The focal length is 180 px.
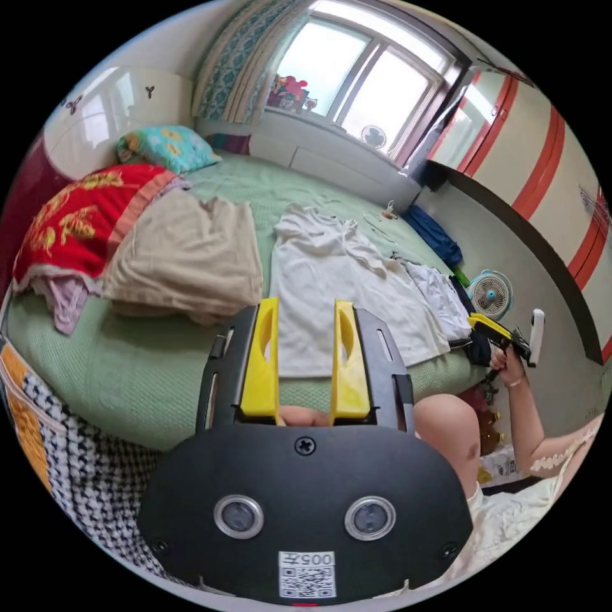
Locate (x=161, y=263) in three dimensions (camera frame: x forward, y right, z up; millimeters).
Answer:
(248, -261, 84)

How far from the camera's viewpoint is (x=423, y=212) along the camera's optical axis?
1669 millimetres

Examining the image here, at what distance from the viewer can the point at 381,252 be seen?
822 millimetres

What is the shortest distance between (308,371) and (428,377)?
0.396 metres

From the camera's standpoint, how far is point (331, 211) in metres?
0.955

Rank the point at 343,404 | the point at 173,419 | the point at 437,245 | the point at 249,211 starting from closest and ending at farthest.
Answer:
the point at 343,404, the point at 173,419, the point at 249,211, the point at 437,245

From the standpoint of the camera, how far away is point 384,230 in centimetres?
115.8

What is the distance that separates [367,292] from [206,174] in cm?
106.4

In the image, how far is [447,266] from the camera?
4.566 ft

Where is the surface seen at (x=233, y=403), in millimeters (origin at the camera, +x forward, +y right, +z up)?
(63, -30, -37)

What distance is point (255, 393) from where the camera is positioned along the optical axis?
6.8cm

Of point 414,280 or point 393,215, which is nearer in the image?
point 414,280

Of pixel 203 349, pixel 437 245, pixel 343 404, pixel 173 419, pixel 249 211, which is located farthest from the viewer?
pixel 437 245

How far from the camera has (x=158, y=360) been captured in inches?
9.48

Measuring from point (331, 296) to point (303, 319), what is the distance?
118 mm

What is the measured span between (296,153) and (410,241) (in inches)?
53.78

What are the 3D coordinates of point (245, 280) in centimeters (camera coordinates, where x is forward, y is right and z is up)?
(32.8, -12.2, 5.9)

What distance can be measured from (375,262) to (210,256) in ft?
2.036

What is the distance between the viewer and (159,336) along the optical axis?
0.858 ft

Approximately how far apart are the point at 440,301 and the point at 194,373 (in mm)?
860

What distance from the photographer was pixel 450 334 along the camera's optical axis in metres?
0.550

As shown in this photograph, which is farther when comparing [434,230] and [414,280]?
[434,230]

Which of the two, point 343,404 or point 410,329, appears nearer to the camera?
point 343,404
